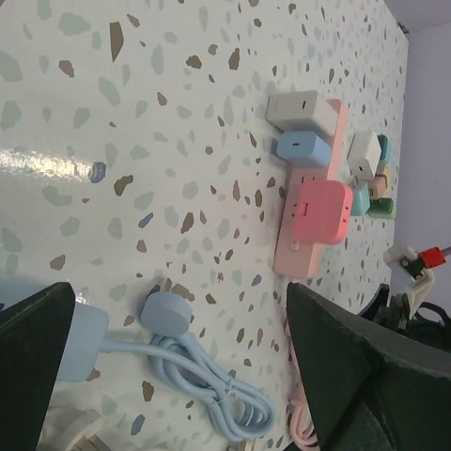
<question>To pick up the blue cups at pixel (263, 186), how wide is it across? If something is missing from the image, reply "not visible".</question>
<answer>not visible</answer>
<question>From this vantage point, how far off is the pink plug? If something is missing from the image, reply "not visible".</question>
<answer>About 38.4 cm.</answer>
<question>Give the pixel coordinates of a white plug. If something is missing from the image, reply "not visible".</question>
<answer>(303, 110)</answer>
